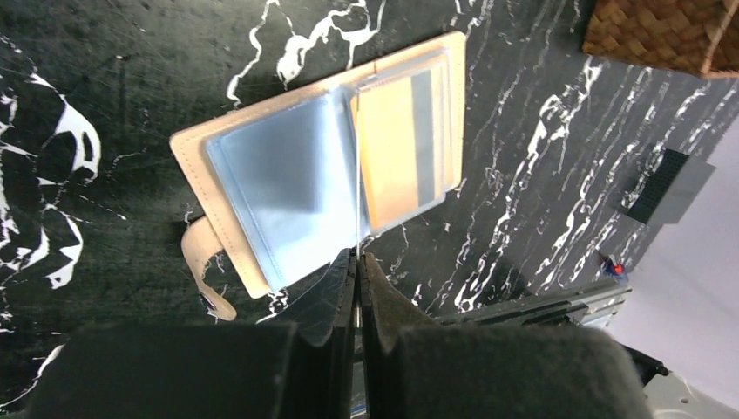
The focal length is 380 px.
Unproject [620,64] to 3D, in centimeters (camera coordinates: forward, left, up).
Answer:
(32.1, -22.3, 12.8)

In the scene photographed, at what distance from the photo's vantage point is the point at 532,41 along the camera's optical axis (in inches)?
9.67

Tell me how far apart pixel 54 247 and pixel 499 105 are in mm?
259

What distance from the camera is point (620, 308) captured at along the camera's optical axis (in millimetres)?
743

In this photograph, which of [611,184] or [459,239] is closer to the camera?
[459,239]

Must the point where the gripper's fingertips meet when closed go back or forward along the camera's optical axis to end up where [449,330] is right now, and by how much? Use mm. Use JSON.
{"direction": "back", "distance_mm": 116}

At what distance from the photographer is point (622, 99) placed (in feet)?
1.158

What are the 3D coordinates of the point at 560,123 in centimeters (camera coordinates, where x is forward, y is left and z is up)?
(31.2, -16.5, 7.5)

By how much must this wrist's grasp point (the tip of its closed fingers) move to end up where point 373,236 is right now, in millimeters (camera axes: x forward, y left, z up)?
(101, -9, 2)

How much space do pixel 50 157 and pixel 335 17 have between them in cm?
12.6

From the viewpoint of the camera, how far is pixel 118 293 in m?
0.173

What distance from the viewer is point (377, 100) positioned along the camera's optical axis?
0.612 ft

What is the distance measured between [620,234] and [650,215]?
0.178 ft

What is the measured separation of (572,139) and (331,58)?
259 millimetres

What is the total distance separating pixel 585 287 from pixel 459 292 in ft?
1.113

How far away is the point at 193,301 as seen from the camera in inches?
7.80

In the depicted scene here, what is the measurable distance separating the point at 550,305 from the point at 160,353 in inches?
22.49

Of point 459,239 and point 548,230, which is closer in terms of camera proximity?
point 459,239

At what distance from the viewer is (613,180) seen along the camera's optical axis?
0.435 m

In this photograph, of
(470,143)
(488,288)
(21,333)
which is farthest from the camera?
(488,288)

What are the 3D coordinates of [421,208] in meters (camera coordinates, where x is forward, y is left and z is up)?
(0.245, -0.038, 0.003)

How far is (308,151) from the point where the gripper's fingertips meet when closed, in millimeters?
63

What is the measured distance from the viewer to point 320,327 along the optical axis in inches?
2.96

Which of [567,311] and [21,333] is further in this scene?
[567,311]

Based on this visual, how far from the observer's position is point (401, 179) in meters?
0.221

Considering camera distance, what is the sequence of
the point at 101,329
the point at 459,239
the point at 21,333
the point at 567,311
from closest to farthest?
the point at 101,329 → the point at 21,333 → the point at 459,239 → the point at 567,311

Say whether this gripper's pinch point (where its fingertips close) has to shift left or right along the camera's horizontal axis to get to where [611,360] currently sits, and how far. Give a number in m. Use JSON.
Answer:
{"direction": "right", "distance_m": 0.023}
